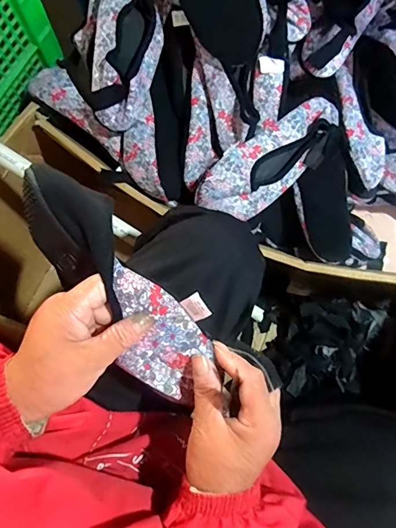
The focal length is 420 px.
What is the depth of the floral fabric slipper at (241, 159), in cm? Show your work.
Edge pixels: (210, 209), (329, 102)
Physical size across the line of sight ≈ 23.6 cm
Apparent size = sqrt((329 - 210)^2 + (209 - 102)^2) = 160 px
Distance from the camera = focal length * physical size / apparent size = 420 * 23.6 / 160 = 62.0 cm
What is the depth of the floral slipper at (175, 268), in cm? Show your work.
Edge pixels: (32, 239), (256, 239)
Physical size across the line of sight ≈ 18.5 cm
Apparent size = 256 - 32 = 224 px
Distance from the camera = focal length * physical size / apparent size = 420 * 18.5 / 224 = 34.7 cm
